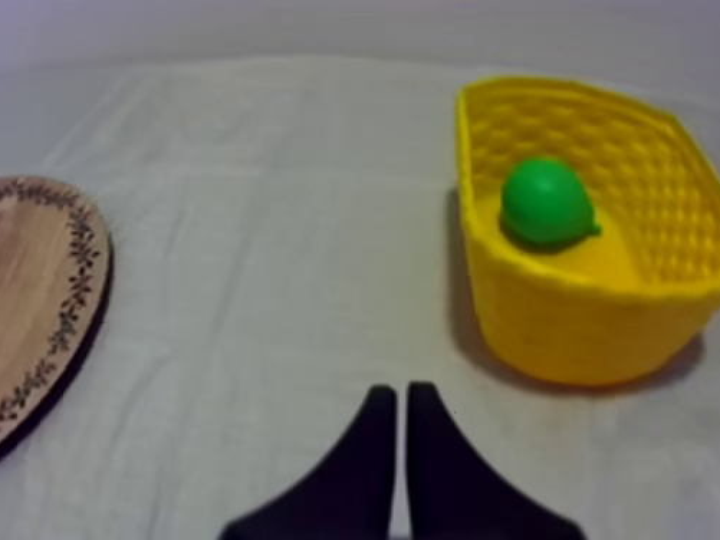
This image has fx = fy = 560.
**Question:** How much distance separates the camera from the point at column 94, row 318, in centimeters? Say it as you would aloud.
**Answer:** thirty-four centimetres

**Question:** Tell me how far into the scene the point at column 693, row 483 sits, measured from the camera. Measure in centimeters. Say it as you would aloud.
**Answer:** twenty-six centimetres

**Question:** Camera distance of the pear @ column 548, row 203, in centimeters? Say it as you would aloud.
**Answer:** thirty-six centimetres

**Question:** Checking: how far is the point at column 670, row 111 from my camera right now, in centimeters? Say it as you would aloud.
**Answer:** fifty-nine centimetres

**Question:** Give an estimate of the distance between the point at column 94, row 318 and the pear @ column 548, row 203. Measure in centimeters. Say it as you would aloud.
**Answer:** thirty-two centimetres

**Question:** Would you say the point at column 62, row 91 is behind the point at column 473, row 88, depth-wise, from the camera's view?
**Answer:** yes

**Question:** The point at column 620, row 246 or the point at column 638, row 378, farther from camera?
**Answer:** the point at column 620, row 246

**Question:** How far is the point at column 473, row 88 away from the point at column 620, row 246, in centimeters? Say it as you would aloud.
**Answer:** seventeen centimetres

